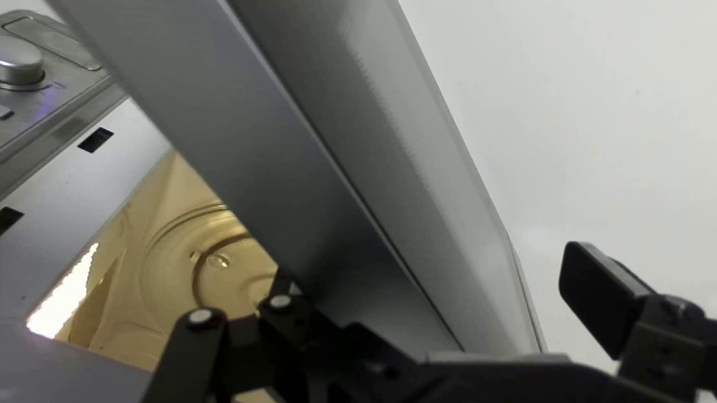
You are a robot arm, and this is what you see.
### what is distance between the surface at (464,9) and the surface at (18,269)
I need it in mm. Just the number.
302

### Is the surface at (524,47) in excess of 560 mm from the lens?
nope

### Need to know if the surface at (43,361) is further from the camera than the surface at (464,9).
nope

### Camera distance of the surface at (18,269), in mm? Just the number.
207

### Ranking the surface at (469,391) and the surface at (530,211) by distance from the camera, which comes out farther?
surface at (530,211)

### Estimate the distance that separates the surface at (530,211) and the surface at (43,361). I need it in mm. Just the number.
366

